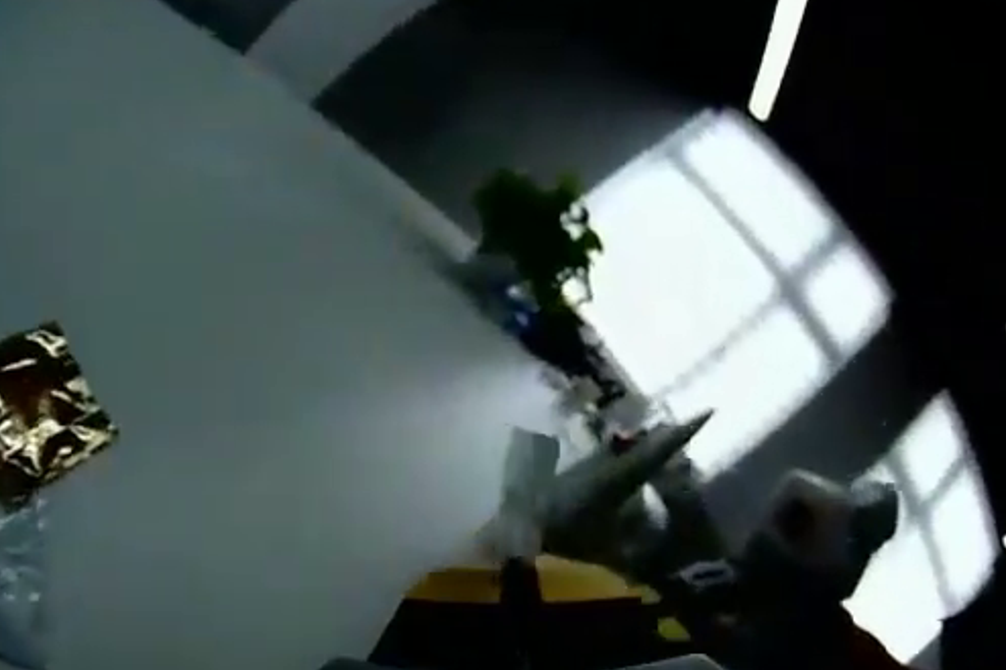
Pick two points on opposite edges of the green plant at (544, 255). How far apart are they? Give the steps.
Real span ≈ 37.2 cm
Endpoints: (515, 171), (563, 308)
Span in pixels = √((563 - 515)² + (308 - 171)²) = 145 px
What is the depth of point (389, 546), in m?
0.217
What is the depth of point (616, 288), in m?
2.287
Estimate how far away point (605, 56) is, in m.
2.232
